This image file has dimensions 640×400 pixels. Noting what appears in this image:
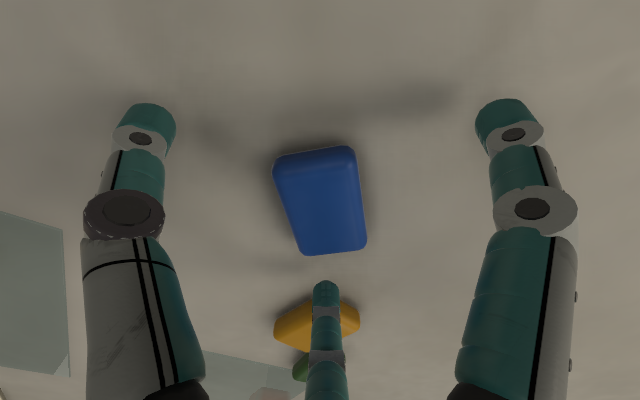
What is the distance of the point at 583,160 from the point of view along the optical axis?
4.98 inches

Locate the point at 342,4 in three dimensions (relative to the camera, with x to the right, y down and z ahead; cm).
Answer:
(0.7, -6.5, 9.0)

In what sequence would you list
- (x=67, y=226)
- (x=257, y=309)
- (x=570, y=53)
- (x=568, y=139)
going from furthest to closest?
(x=257, y=309) → (x=67, y=226) → (x=568, y=139) → (x=570, y=53)

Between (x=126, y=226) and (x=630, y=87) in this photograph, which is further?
(x=630, y=87)

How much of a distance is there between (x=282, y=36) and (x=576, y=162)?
14.2 cm

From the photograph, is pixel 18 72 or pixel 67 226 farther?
pixel 67 226

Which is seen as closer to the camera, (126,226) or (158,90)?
(126,226)

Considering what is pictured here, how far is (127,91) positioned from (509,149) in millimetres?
135

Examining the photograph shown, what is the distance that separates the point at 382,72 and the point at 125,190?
0.092 metres

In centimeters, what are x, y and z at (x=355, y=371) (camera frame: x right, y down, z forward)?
(3.7, 18.0, 28.7)

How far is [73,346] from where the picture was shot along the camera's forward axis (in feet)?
0.835

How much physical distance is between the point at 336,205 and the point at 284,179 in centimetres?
2.6

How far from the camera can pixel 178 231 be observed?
15.8 cm

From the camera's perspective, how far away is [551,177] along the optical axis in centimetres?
6.4

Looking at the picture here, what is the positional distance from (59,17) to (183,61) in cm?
4.0

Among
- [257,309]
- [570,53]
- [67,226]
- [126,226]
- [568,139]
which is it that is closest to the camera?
[126,226]

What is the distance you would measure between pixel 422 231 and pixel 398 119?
0.071m

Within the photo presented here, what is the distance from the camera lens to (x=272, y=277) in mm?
185

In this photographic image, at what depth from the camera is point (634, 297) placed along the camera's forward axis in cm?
19.7

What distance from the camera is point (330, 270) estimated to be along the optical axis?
18.0 centimetres

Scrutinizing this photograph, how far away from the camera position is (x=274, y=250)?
0.168m

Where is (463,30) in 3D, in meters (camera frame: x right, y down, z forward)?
(0.050, -0.059, 0.095)

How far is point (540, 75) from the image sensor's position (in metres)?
0.104
